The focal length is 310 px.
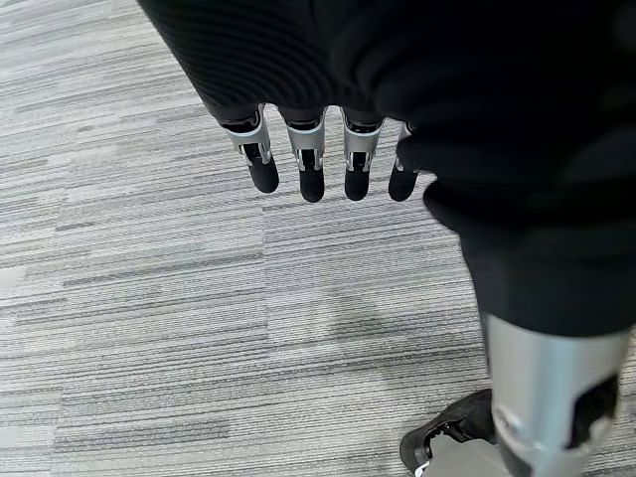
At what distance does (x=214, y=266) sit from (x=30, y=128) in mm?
620

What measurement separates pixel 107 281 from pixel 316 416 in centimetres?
45.3

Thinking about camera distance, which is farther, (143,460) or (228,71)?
(143,460)

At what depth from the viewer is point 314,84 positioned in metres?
0.080

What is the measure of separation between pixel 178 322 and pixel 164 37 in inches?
21.41

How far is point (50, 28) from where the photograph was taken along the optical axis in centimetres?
84.9

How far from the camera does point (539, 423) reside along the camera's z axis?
0.081m

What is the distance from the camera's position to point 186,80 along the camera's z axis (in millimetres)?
725

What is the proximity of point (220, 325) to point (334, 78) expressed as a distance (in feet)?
1.702

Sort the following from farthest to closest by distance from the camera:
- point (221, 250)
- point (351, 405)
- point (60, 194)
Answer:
point (60, 194), point (221, 250), point (351, 405)

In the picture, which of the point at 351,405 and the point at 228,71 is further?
the point at 351,405

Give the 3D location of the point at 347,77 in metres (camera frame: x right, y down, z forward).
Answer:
(0.005, -0.039, 0.067)

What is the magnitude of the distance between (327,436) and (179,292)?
0.350 m

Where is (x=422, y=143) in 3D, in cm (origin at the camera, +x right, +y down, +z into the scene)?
(2.1, -2.5, 6.7)

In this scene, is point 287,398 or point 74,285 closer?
point 287,398

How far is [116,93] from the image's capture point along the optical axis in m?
0.737

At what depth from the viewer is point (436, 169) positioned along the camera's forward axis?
0.223 ft

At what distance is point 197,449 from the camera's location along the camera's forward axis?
0.474 meters

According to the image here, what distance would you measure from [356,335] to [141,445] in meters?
0.377

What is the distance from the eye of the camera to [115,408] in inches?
19.83

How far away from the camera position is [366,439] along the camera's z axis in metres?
0.457

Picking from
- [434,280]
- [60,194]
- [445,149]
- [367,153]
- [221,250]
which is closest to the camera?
[445,149]

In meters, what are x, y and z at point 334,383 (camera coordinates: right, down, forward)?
(0.015, 0.199, 0.488)
